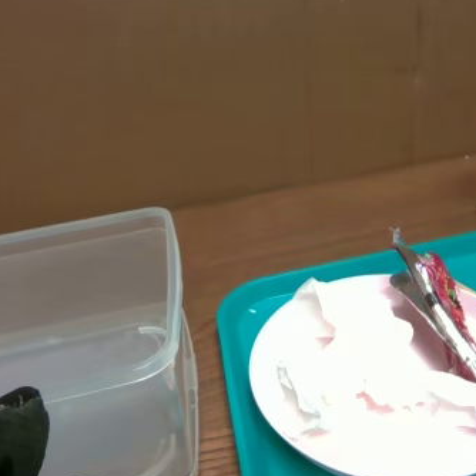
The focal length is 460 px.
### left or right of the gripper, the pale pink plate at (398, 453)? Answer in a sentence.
The pale pink plate at (398, 453) lies to the gripper's right.

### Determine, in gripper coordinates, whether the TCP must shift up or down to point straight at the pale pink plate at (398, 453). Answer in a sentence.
In the gripper's frame, pointing straight at the pale pink plate at (398, 453) requires the gripper to move down.

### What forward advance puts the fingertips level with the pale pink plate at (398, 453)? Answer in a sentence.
To be level with the pale pink plate at (398, 453), the gripper must still advance 11.0 centimetres.

